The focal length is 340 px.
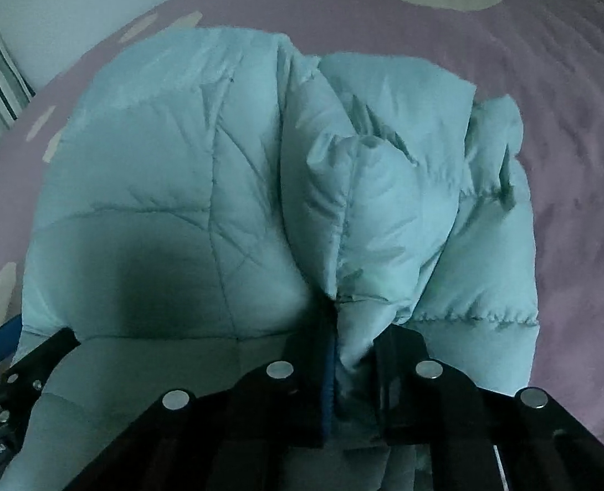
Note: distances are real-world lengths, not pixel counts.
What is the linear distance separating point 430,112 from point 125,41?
2.352 feet

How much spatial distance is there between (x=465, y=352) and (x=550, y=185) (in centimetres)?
10.4

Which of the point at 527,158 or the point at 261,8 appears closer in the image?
the point at 527,158

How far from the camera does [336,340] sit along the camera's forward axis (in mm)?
99

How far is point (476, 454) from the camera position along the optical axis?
0.049 meters

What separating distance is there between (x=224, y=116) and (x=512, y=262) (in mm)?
140

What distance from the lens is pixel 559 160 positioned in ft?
0.462

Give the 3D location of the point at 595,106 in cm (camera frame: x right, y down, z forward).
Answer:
(18.5, -8.9, 14.6)

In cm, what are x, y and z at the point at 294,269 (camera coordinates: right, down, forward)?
(-0.3, 0.9, 13.2)

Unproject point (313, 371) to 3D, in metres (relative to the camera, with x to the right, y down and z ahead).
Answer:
(0.002, 0.031, 0.081)

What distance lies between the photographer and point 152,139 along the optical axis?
6.35 inches

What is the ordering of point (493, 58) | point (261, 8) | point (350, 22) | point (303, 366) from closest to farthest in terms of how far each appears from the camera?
point (303, 366)
point (493, 58)
point (350, 22)
point (261, 8)

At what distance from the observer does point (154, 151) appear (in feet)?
0.523

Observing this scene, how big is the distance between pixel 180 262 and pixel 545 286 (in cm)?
15.8

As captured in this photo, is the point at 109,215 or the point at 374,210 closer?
the point at 374,210

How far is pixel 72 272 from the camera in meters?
0.154

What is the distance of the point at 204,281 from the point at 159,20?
0.664 metres

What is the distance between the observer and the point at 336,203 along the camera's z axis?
0.109 m

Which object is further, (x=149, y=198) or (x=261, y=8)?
(x=261, y=8)

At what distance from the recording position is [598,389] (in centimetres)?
8.8

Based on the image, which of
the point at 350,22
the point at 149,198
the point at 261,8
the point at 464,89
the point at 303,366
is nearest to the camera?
the point at 303,366

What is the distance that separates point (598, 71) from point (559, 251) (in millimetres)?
171

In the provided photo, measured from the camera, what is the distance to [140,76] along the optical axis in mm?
176
